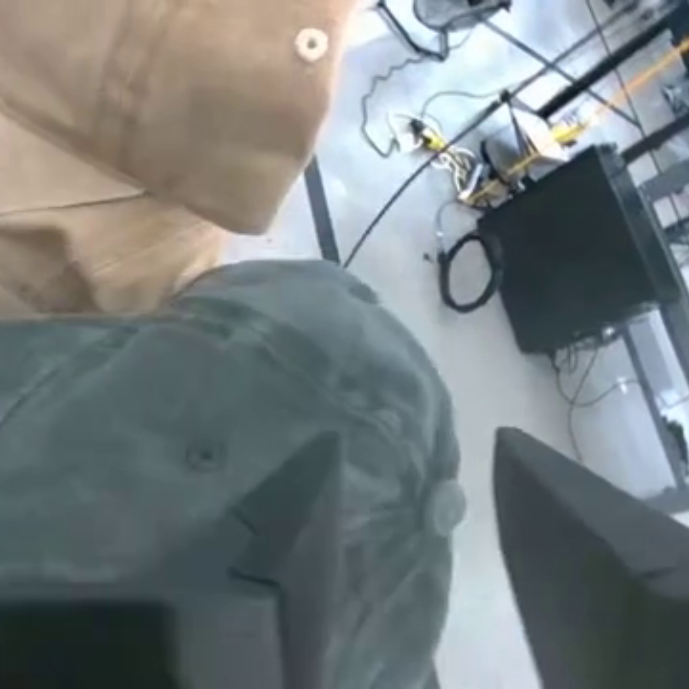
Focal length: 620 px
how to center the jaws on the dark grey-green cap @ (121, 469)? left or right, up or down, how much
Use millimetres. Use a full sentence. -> To center the dark grey-green cap @ (121, 469) on the tool axis, the gripper moves 66 mm left and 20 mm down.
